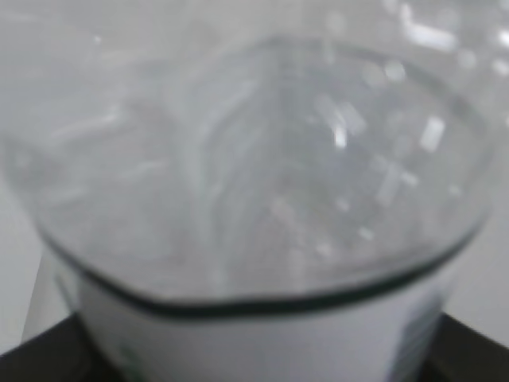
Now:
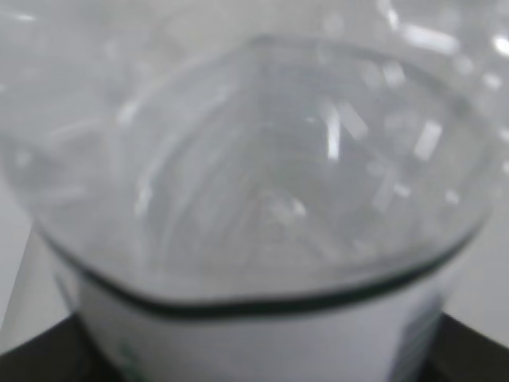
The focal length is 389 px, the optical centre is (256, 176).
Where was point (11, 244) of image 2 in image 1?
[27, 255]
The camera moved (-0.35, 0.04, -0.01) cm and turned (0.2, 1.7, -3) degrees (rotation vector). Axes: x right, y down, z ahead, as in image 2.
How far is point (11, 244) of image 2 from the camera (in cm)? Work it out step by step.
Match in image 1: (27, 255)
Lens distortion: small
Corrected for the turn = (27, 255) rotated by (-0.2, -1.7, 3) degrees = (7, 245)
Shift in x = 7 - 11 = -4 px, too small to triangulate
Depth ~ 35.2 cm
